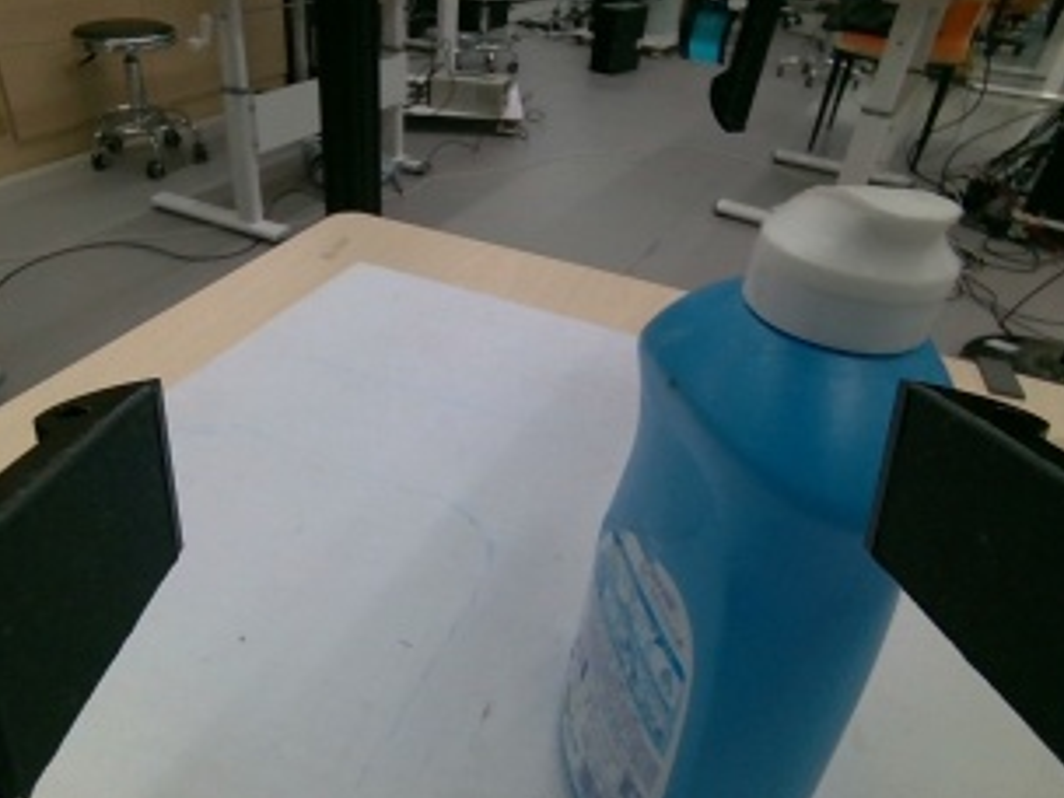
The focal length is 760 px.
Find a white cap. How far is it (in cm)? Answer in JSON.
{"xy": [855, 264], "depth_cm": 12.3}
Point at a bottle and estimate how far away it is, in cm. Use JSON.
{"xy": [740, 593], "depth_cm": 14.4}
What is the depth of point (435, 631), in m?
0.29
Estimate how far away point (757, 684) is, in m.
0.15
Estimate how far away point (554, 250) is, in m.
2.23
